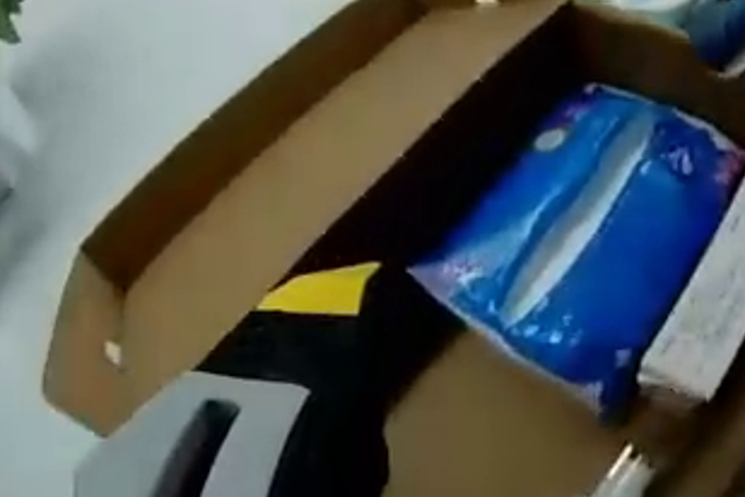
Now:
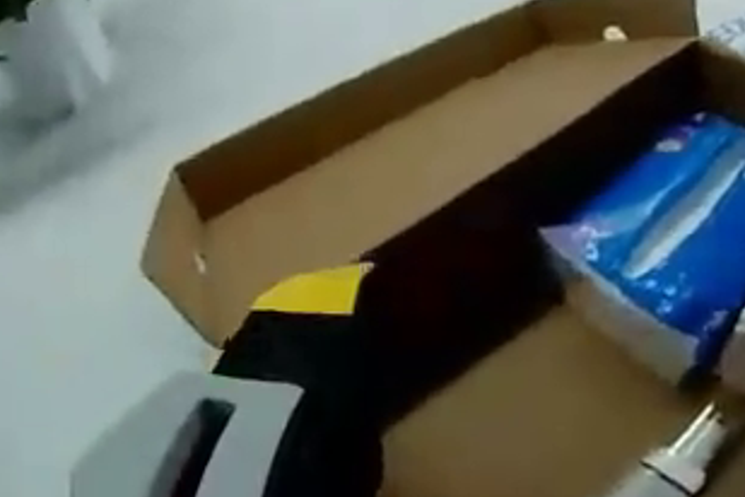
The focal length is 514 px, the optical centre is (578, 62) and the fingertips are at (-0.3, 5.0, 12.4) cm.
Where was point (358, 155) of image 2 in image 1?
[245, 186]
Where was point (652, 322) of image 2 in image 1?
[542, 373]
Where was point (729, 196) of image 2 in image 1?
[622, 202]
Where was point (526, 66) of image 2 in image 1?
[401, 47]
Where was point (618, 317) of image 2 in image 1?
[511, 360]
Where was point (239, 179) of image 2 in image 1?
[142, 241]
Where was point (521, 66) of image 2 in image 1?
[397, 47]
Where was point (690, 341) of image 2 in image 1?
[592, 388]
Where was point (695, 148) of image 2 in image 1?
[581, 138]
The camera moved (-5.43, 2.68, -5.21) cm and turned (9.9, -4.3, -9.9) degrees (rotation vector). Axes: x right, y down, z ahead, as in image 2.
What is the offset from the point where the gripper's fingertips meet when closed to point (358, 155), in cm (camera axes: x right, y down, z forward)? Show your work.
Same point in image 1: (245, 186)
Lens distortion: too large to triangulate
Depth ≈ 28.4 cm
Right of the camera ≈ -13.2 cm
Down from the camera ≈ 5.6 cm
Offset = (right, down, depth) - fingertips = (-13.2, 5.6, 28.4) - (-0.3, 5.0, 12.4) = (-12.9, 0.6, 16.0) cm
Would the fingertips close on that exact spot? no
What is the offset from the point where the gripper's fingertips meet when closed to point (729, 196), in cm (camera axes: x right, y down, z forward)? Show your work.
Same point in image 1: (622, 202)
Lens distortion: small
Without the rotation = (622, 202) rotated by (-9.9, 4.3, 9.9) degrees = (631, 314)
Parallax in y = 314 - 196 = 118 px
Pixels from centre = 314 - 62 = 252 px
Depth = (focal length · move down - pixels from centre · move ahead) / parallax = (514 · 2.68 - 252 · (-5.21)) / 118 = (1377.52 - (-1312.92)) / 118 = 2690.44 / 118 = 22.8 cm
Right of the camera ≈ 7.1 cm
Down from the camera ≈ 6.3 cm
Offset = (right, down, depth) - fingertips = (7.1, 6.3, 22.8) - (-0.3, 5.0, 12.4) = (7.4, 1.3, 10.4) cm
Would the fingertips close on that exact spot? no
